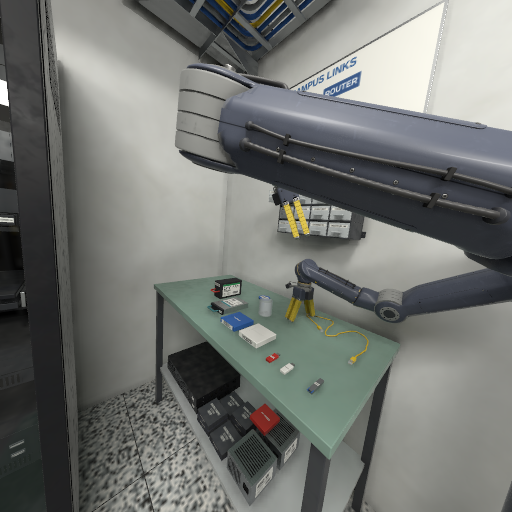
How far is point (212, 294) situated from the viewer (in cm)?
115.3

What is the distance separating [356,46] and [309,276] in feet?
3.56

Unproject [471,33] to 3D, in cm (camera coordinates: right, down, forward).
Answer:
(71.2, -73.5, 64.0)

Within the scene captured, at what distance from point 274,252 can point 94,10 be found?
1602 millimetres

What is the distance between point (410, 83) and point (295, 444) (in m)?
1.59

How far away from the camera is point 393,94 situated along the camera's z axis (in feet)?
2.60

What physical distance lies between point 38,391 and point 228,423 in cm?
80.3

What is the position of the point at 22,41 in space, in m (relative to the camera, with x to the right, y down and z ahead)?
(-0.442, -0.406, 0.367)

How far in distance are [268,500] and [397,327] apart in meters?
0.83

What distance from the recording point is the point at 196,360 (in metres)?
1.29

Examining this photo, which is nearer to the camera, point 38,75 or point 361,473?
point 38,75

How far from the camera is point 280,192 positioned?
0.55 m

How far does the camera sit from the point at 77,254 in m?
1.11

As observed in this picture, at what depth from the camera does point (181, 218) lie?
147.4cm

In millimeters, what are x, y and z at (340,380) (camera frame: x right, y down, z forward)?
(245, 362, 562)

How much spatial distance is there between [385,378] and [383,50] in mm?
1363

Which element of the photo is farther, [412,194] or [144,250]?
[144,250]

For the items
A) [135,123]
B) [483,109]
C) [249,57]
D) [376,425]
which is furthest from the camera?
[249,57]

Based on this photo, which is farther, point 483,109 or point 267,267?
point 267,267

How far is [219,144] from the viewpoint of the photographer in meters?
0.22

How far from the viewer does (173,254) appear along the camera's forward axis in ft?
4.85

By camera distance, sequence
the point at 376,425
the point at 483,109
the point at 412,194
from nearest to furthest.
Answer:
the point at 412,194 → the point at 483,109 → the point at 376,425

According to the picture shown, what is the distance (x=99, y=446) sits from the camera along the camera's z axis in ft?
3.51
